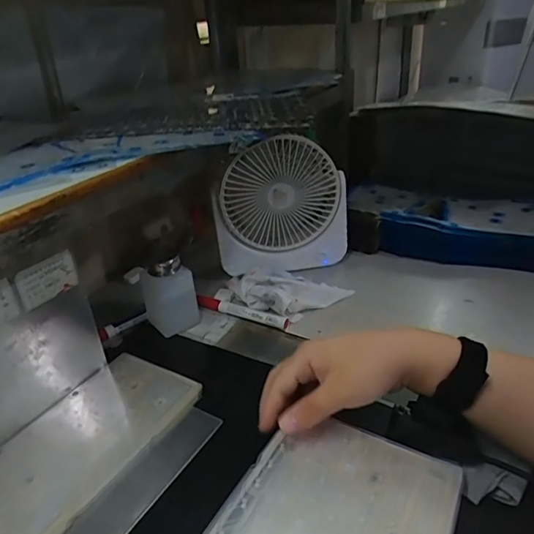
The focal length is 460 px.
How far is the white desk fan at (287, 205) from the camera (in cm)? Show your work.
Edge pixels: (278, 134), (278, 270)
Real size across the line of sight ≈ 19.2 cm
Size in pixels = 270 − 134 = 136 px
Distance from the camera = focal length × real size ÷ size in pixels = 460 × 19.2 ÷ 136 = 64.9 cm
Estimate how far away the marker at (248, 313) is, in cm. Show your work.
Edge pixels: (197, 299), (288, 325)
Real size across the line of sight ≈ 12.4 cm
Size in pixels = √((288 − 197)² + (325 − 299)²) = 95 px
Distance from the camera = focal length × real size ÷ size in pixels = 460 × 12.4 ÷ 95 = 60.0 cm
